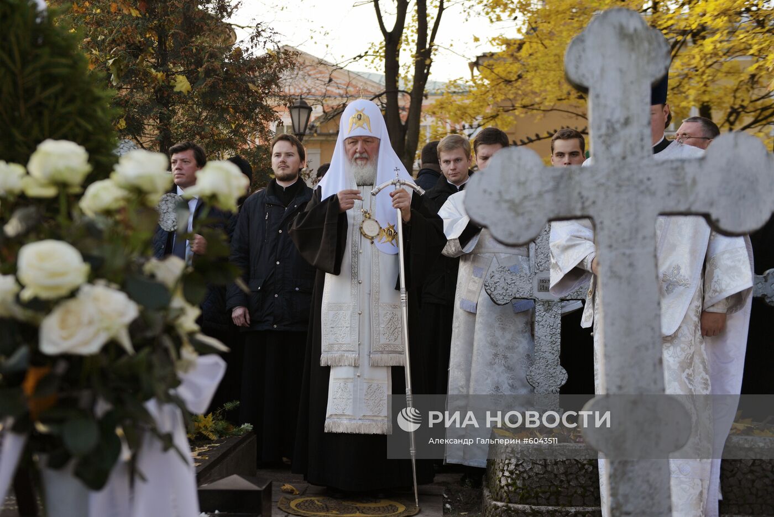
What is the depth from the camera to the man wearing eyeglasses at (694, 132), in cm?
669.1
